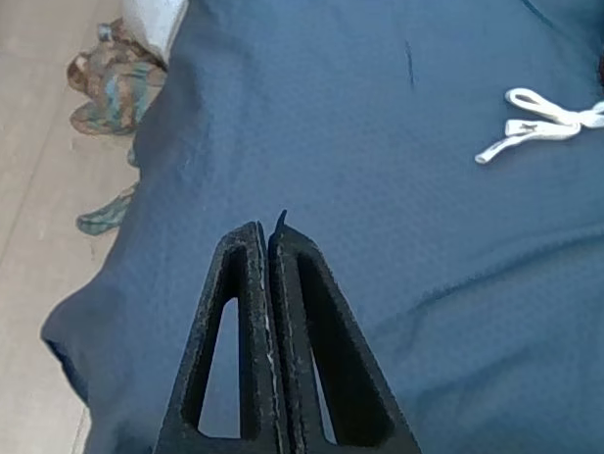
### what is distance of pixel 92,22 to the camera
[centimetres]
120.7 centimetres

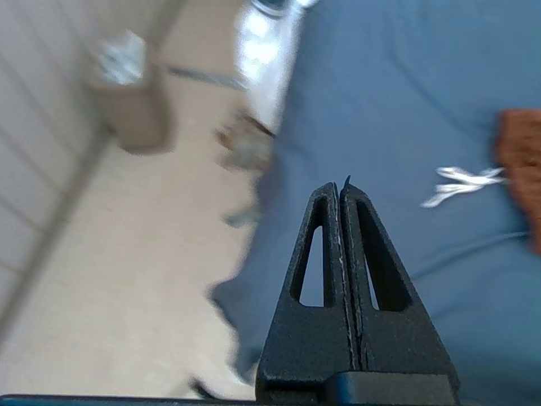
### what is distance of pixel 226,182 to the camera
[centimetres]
124.9 centimetres

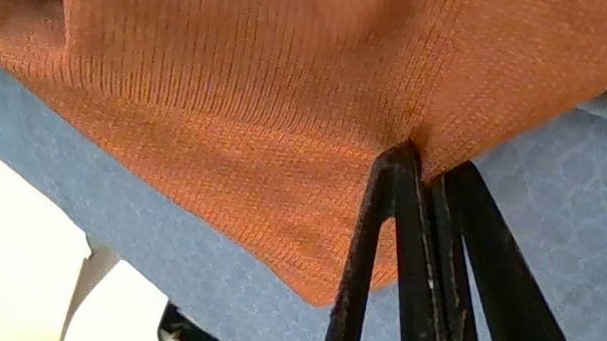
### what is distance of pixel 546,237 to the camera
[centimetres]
13.5 centimetres

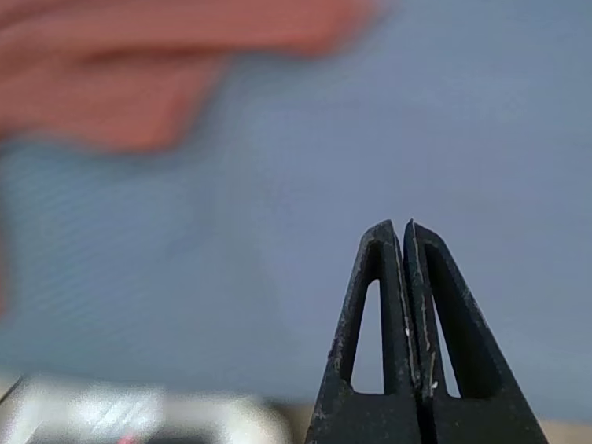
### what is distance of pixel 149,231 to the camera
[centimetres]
38.6 centimetres

